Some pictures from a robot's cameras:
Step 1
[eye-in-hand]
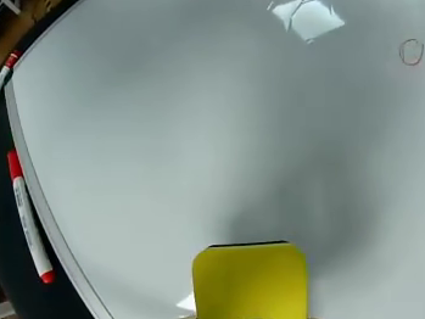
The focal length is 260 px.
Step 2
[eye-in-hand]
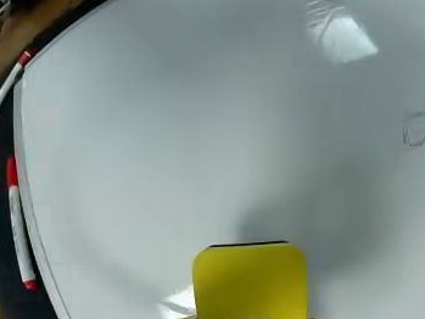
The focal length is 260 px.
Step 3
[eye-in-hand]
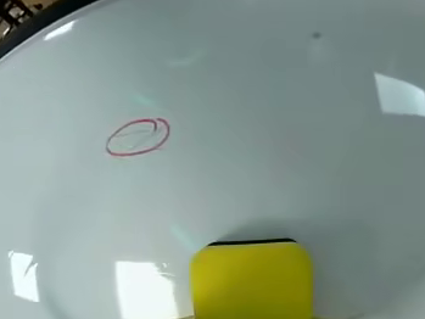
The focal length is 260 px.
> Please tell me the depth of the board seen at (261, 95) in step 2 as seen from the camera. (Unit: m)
Depth: 0.191 m.
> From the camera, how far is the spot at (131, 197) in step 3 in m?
The spot at (131, 197) in step 3 sits about 0.137 m away.
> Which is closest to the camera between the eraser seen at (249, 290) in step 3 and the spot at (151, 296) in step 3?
It's the eraser seen at (249, 290) in step 3.
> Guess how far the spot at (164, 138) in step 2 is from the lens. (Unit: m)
Depth: 0.197 m.
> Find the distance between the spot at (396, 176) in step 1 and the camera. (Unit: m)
0.150 m.
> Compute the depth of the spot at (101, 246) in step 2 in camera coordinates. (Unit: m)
Roughly 0.186 m from the viewpoint.
